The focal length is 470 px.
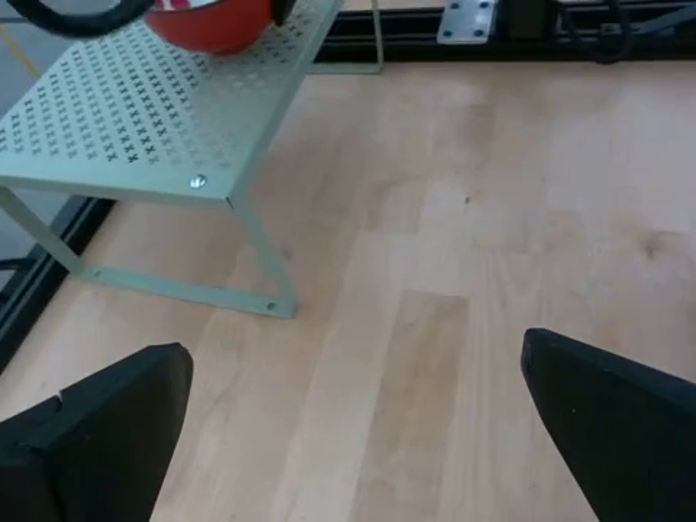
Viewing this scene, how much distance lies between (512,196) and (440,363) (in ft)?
0.508

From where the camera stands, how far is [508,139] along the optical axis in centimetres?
42.1

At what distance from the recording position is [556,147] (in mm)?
407

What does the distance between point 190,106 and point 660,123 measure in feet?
1.228

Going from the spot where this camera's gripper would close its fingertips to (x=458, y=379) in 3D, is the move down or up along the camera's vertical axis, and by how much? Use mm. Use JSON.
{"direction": "down", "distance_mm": 56}

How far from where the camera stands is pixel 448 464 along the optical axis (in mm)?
278

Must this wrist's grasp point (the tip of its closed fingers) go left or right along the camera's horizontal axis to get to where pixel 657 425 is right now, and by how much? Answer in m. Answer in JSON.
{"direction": "right", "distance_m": 0.045}

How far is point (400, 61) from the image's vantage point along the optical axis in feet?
1.671

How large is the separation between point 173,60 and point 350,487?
12.25 inches

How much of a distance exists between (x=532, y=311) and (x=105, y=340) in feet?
1.055

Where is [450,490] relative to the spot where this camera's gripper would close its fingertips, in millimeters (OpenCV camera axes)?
(57, 110, 160)

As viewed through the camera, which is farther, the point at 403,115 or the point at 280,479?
the point at 403,115

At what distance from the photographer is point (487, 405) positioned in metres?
0.294

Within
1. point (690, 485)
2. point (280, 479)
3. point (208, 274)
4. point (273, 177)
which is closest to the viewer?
point (690, 485)

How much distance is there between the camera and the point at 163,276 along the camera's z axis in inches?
15.29

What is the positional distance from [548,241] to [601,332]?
76 millimetres

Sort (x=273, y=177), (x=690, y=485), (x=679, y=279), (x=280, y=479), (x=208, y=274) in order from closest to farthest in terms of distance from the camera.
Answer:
(x=690, y=485) → (x=280, y=479) → (x=679, y=279) → (x=208, y=274) → (x=273, y=177)

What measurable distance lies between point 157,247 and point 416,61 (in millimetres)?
329

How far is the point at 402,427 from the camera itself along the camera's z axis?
0.963 ft

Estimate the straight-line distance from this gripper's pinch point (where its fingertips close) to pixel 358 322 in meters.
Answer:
0.231

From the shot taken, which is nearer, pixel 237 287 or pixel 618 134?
pixel 237 287

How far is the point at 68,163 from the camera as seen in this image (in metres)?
0.278

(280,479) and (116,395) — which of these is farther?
(280,479)

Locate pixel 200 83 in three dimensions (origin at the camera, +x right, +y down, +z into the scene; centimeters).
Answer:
(-9.8, -11.8, 30.6)

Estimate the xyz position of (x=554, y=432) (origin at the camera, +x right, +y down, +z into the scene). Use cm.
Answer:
(4.2, 3.5, 9.9)

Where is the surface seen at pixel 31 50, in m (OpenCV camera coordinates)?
(-1.817, -1.212, 2.539)

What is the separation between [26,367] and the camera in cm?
35.6
